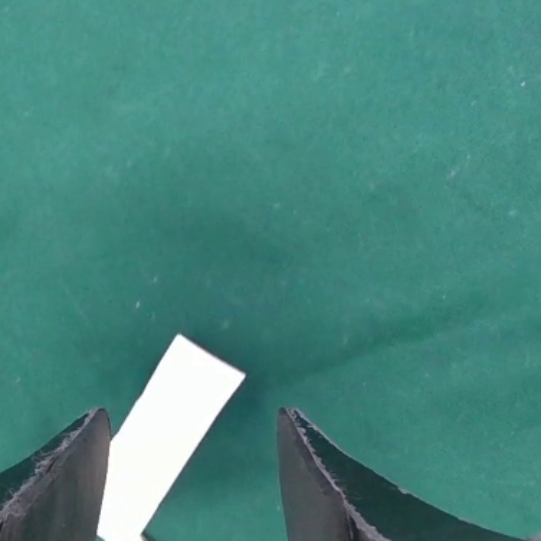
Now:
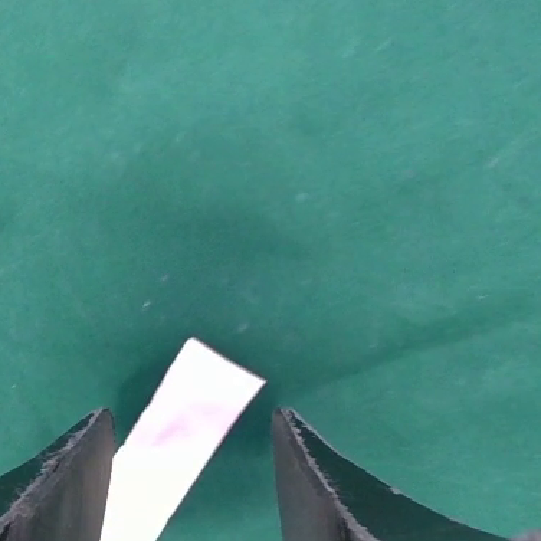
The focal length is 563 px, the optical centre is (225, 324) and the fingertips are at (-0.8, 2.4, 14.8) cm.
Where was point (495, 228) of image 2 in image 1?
[454, 233]
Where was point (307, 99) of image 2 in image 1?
[281, 118]
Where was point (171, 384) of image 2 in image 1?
[161, 379]
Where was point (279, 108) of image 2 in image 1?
[256, 126]
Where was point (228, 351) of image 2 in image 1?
[212, 347]
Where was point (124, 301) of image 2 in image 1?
[118, 301]
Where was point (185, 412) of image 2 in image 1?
[174, 404]
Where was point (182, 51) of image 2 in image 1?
[168, 76]
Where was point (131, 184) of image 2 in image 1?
[124, 196]
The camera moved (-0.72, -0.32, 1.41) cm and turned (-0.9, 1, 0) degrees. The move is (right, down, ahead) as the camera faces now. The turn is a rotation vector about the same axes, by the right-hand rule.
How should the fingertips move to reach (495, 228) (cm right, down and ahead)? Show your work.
Same point in image 1: (454, 233)
Lens distortion: small
With the camera's turn undone = (454, 233) rotated by (0.9, -1, 0) degrees = (443, 225)
Disparity in x = 443 - 495 = -52 px
Pixels from centre = 443 - 225 = 218 px
Depth = (focal length * move right - pixels from centre * move ahead) / disparity = (563 * (-0.72) - 218 * 1.41) / (-52) = (-405.36 - 307.38) / (-52) = -712.74 / (-52) = 13.7 cm
Right of the camera = (x - centre x) * depth / focal length = (495 - 225) * 13.7 / 563 = 6.6 cm
Down from the camera = (y - centre y) * depth / focal length = (228 - 324) * 13.7 / 563 = -2.3 cm
From the fingertips = (right, down, depth) - fingertips = (6.6, -2.3, 13.7) - (-0.8, 2.4, 14.8) = (7.4, -4.7, -1.1) cm
Is that point where the fingertips would close? no
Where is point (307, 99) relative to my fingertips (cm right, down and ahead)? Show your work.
Same point in image 1: (281, 118)
Lens distortion: small
With the camera's turn undone = (281, 118) rotated by (0.9, -1, 0) degrees = (271, 108)
Disparity in x = 271 - 307 = -36 px
Pixels from centre = 271 - 225 = 46 px
Depth = (focal length * move right - pixels from centre * move ahead) / disparity = (563 * (-0.72) - 46 * 1.41) / (-36) = (-405.36 - 64.86) / (-36) = -470.22 / (-36) = 13.1 cm
Right of the camera = (x - centre x) * depth / focal length = (307 - 225) * 13.1 / 563 = 1.9 cm
Down from the camera = (y - centre y) * depth / focal length = (99 - 324) * 13.1 / 563 = -5.2 cm
From the fingertips = (right, down, depth) - fingertips = (1.9, -5.2, 13.1) - (-0.8, 2.4, 14.8) = (2.7, -7.6, -1.7) cm
Is that point where the fingertips would close? no
